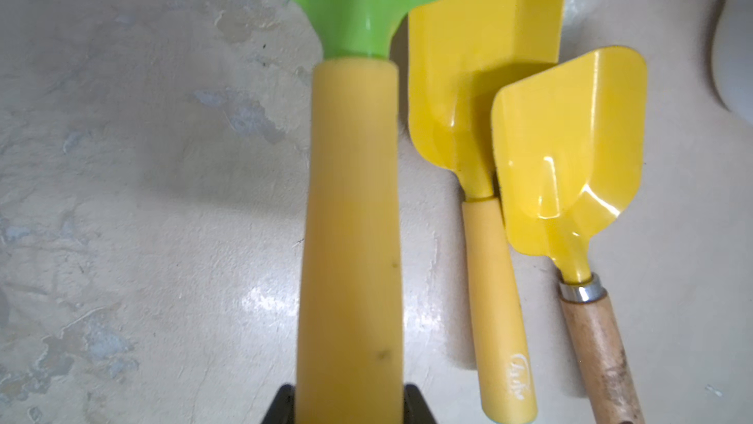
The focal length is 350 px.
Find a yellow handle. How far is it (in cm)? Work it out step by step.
Position in the image: (508, 404)
Edges: (471, 317), (520, 309)
Span in the image = √((520 - 471)² + (317 - 309)²) = 50 px
Real span ≈ 2.2 cm
Depth = focal length · real span / span in the image = 350 · 2.2 / 50 = 15.4 cm
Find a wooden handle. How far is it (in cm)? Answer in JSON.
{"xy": [591, 323], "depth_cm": 17.0}
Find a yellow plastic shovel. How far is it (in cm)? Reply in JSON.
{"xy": [567, 118], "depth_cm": 15.0}
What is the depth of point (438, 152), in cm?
15.6
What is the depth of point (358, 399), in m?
0.064
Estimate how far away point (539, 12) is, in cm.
14.2
